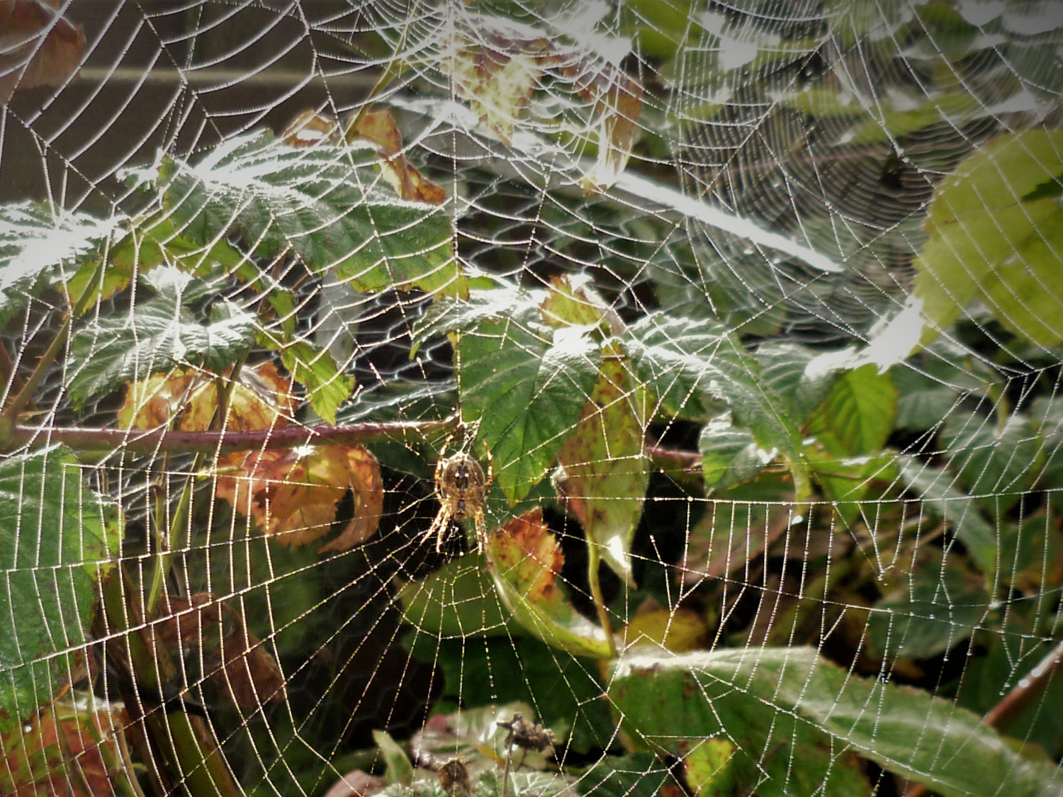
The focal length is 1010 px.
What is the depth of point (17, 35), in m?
0.24
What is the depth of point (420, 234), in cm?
23.2
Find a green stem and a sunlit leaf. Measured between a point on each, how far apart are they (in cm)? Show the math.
Green stem: at (599, 595), depth ≈ 24.9 cm
Sunlit leaf: at (305, 210), depth ≈ 22.5 cm
Gap across the image ≈ 11.2 cm
Depth gap = 24.9 − 22.5 = 2.4 cm
Straight-line distance = √(gap across the image² + depth gap²) = √(11.2² + 2.4²) = 11.5 cm
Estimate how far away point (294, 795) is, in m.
0.25
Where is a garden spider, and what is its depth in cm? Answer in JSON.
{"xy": [458, 495], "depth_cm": 24.7}
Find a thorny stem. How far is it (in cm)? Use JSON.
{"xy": [228, 437], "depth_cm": 23.1}
